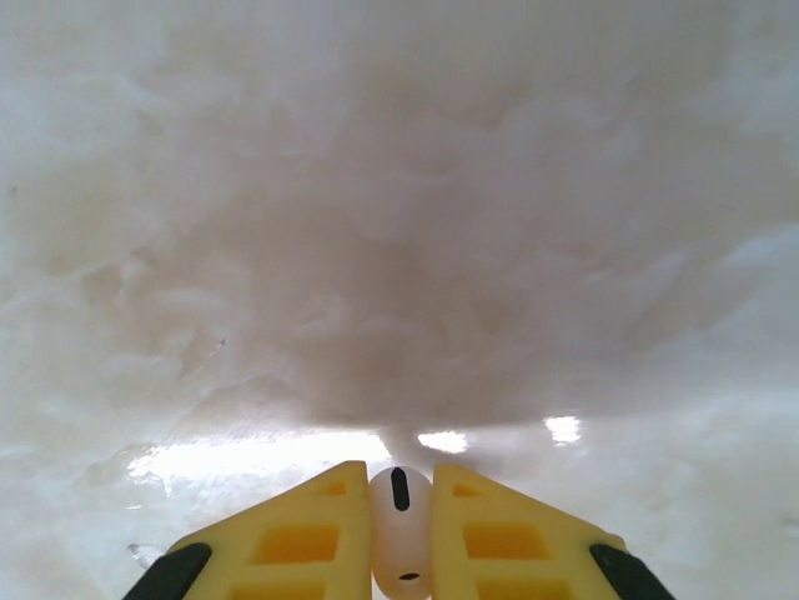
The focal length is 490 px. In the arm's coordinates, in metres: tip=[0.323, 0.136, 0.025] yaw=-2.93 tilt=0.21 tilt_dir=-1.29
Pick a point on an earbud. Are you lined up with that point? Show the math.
Earbud: pixel (400, 540)
Going straight down, the gripper lands at: (403, 476)
Gap right in the image ~ -0.001 m
Gap up in the image ~ -0.003 m
Image right, in the arm's axes = (cos(yaw), sin(yaw)) = (cos(-2.93), sin(-2.93)) = (-0.978, -0.210)
Image up, in the arm's axes = (-sin(yaw), cos(yaw)) = (0.210, -0.978)
Move = gap right * image right + gap up * image up = -0.001 * (-0.978, -0.210) + (-0.003) * (0.210, -0.978) = (0.000, 0.003) m
Target = tip + move = (0.323, 0.136) + (0.000, 0.003) = (0.323, 0.139) m
Length of the move = sqrt(0.000**2 + 0.003**2) = 0.003 m
Lined up (within 0.02 m)? 0.003 < 0.02, so yes
